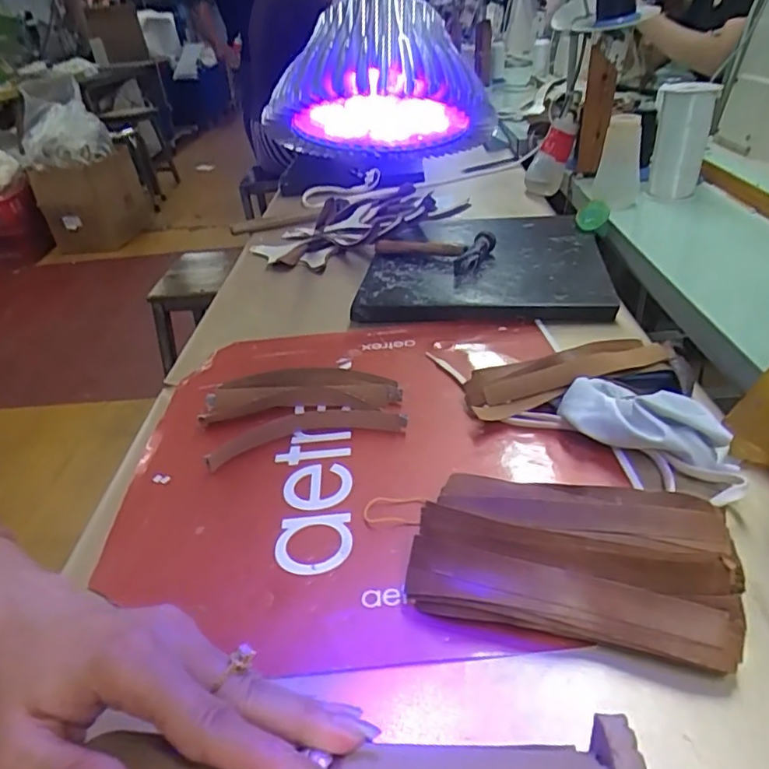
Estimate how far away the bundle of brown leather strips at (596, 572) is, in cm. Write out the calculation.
Opposite edges: (412, 544), (744, 613)
True span ≈ 21.4 cm
Apparent span = √((744 - 412)² + (613 - 544)²) = 339 px
Focal length ≈ 570 px
Distance from the camera = focal length · true span / apparent span = 570 · 21.4 / 339 = 36.0 cm
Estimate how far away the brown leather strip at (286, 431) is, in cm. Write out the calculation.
Opposite edges: (204, 458), (406, 418)
True span ≈ 18.7 cm
Apparent span = √((406 - 204)² + (458 - 418)²) = 206 px
Distance from the camera = focal length · true span / apparent span = 570 · 18.7 / 206 = 51.7 cm
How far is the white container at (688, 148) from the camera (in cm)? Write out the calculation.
Opposite edges: (690, 82), (678, 200)
True span ≈ 17.7 cm
Apparent span = √((690 - 678)² + (200 - 82)²) = 119 px
Distance from the camera = focal length · true span / apparent span = 570 · 17.7 / 119 = 84.8 cm
